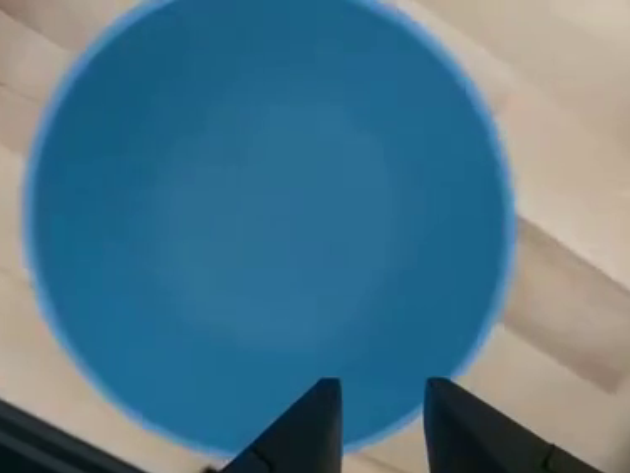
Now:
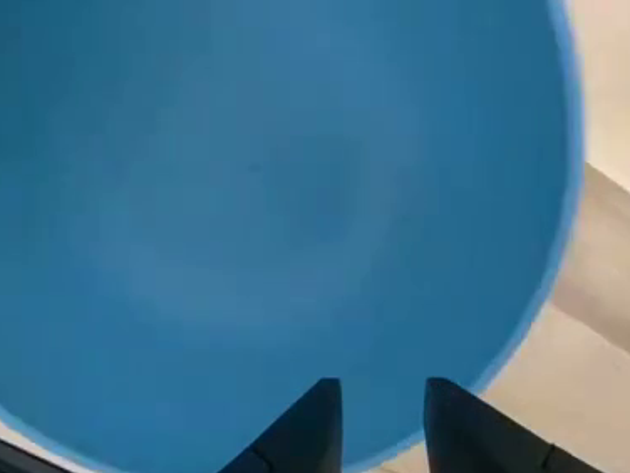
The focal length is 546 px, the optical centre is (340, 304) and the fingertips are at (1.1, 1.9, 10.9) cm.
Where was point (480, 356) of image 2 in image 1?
[450, 357]
